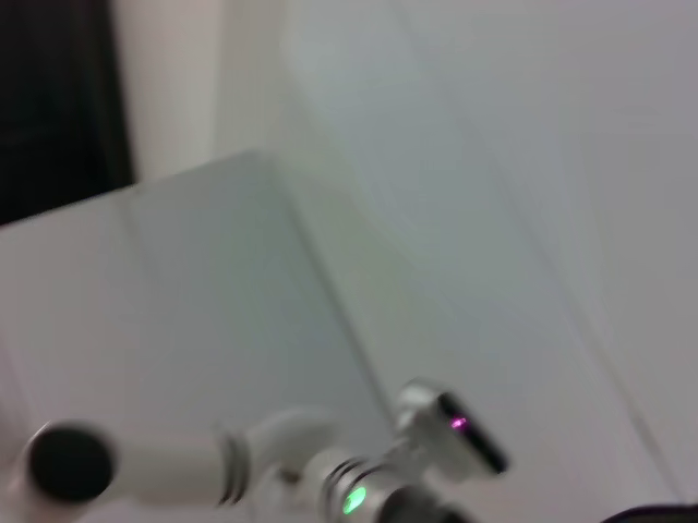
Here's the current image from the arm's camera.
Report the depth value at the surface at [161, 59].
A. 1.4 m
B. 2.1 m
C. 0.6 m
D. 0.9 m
B. 2.1 m
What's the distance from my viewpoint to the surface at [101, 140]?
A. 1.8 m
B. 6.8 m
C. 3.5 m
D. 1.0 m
C. 3.5 m
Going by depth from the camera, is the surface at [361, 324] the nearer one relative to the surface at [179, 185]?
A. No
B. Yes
B. Yes
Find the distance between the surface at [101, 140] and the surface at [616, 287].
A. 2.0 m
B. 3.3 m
B. 3.3 m
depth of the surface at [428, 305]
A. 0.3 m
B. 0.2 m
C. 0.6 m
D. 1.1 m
D. 1.1 m
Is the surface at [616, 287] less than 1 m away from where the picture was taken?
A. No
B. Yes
B. Yes
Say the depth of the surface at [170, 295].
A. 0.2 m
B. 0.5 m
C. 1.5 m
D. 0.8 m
C. 1.5 m
